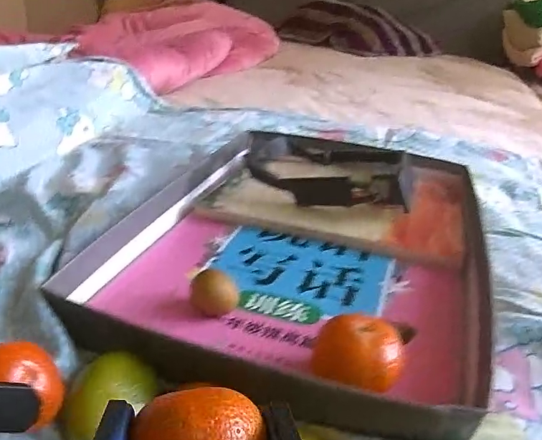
Next: pixel (490, 343) or pixel (261, 196), which is closer to the camera?
=> pixel (490, 343)
Report the depth value at pixel (4, 211). I need it in centimetres. Leave out the unit.
=> 35.8
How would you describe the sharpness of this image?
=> The image is somewhat soft and lacks fine detail.
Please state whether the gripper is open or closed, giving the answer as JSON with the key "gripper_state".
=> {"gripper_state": "open"}
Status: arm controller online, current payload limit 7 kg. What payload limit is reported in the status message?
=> The reported payload limit is 7 kg.
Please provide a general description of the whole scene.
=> A shallow, dark-edged box rests on a pale blue patterned cloth, holding a pink book with Chinese characters, an orange fruit, a small round brownish object and other items. More fruit, including orange and green pieces, lies in front of the box near the camera. A pink fabric item and a striped, dark purple one are visible in the background.
